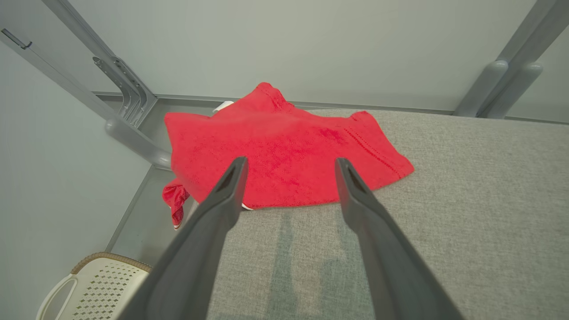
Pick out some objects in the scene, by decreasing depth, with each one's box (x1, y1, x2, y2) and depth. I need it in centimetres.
white plastic basket: [36, 252, 152, 320]; 47.6 cm
red towel: [163, 83, 414, 225]; 21.4 cm

